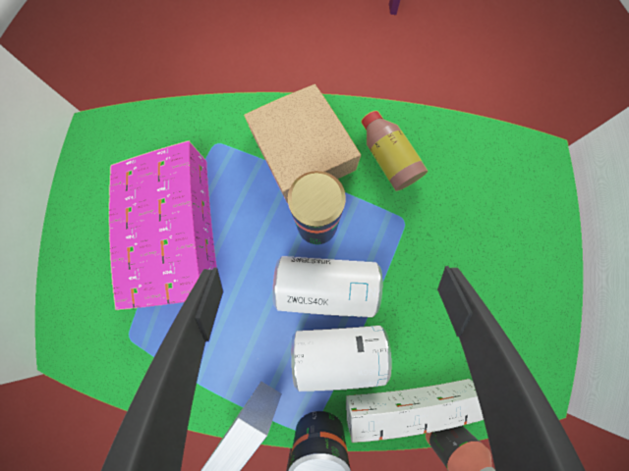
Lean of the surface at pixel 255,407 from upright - 0 deg
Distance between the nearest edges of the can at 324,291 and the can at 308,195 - 21 mm
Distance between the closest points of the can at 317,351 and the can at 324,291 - 12 mm
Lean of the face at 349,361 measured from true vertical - 81 deg
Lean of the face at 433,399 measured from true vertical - 0 deg
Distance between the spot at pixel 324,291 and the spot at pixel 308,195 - 112 mm
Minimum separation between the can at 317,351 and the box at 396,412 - 26 mm
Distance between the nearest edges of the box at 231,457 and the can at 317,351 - 33 mm
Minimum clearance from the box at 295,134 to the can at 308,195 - 20 mm
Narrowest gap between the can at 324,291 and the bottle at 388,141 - 102 mm
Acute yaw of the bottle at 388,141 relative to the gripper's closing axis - 62 deg
